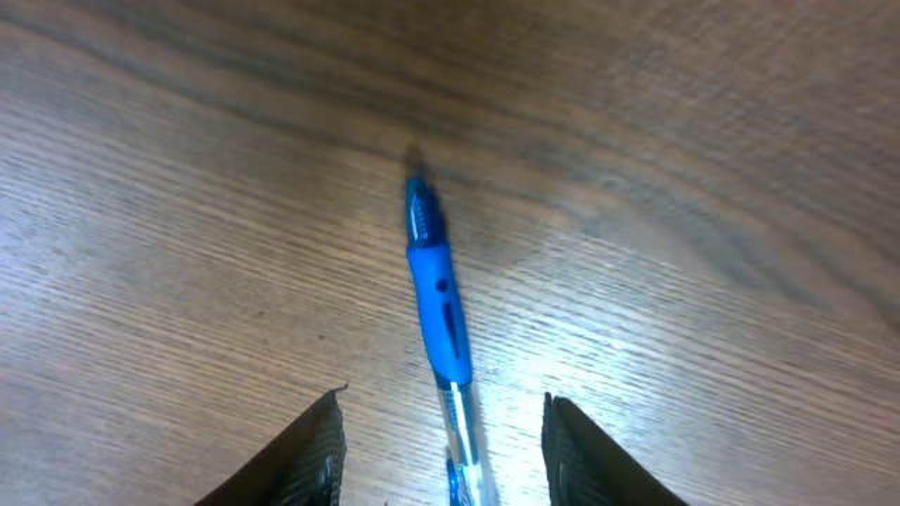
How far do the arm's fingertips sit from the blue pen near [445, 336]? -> 2.6 cm
